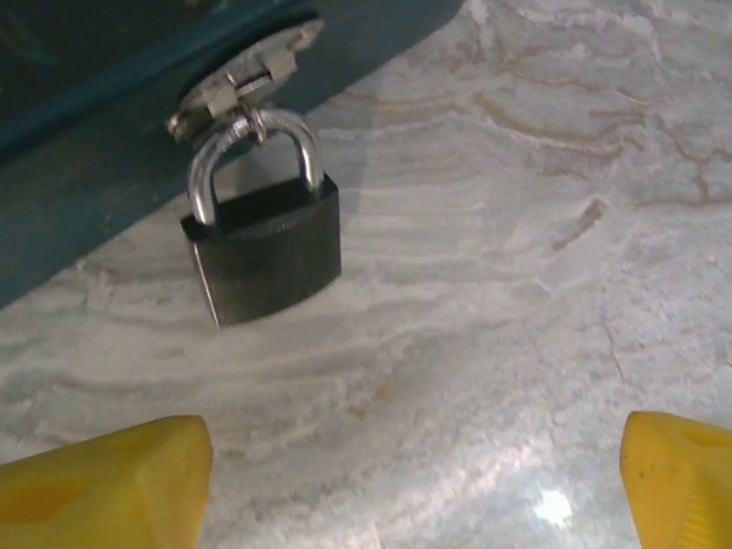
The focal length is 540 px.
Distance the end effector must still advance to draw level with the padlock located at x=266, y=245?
2.8 cm.
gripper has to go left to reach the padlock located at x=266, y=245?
Yep.
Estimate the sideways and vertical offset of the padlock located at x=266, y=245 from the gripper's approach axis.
2.9 cm to the left, 2.5 cm up.
